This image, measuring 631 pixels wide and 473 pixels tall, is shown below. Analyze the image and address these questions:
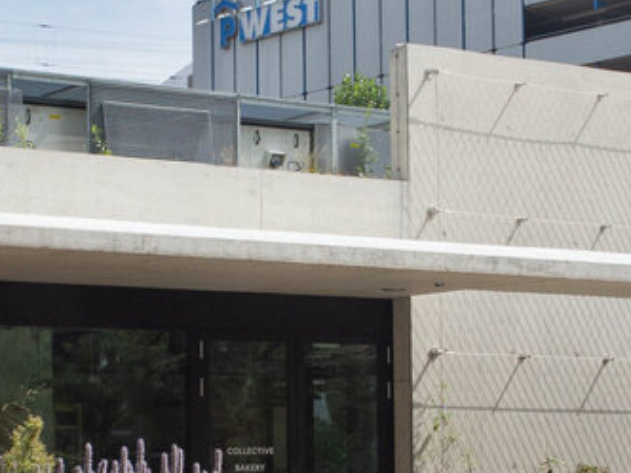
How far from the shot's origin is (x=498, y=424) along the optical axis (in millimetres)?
16415

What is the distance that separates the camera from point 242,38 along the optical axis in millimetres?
59059

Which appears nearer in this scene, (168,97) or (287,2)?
(168,97)

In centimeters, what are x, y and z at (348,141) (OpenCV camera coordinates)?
(31, -89, 1620)

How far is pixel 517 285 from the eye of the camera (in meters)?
14.7

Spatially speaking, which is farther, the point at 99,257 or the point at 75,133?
the point at 75,133

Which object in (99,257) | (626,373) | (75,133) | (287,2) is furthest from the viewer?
(287,2)

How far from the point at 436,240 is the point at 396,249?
11.0 ft

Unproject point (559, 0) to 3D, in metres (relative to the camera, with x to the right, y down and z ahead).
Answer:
(7.18, -6.93, 50.92)

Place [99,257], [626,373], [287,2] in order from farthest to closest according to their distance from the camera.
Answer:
1. [287,2]
2. [626,373]
3. [99,257]

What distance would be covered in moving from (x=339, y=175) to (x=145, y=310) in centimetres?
234

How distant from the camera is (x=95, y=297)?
47.1 ft

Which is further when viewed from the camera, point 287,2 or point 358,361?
point 287,2

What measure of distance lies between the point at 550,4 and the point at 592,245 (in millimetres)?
34924

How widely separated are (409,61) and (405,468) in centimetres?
372

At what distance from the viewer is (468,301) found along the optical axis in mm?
16410

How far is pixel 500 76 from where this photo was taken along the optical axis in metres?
16.7

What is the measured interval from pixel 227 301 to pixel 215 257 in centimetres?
303

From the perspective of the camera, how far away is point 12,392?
13.8m

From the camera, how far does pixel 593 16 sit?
51.1 meters

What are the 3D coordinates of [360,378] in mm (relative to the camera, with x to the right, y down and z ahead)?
(406, 1293, 15806)

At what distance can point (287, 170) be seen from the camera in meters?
15.6

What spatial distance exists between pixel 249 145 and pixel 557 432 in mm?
4213
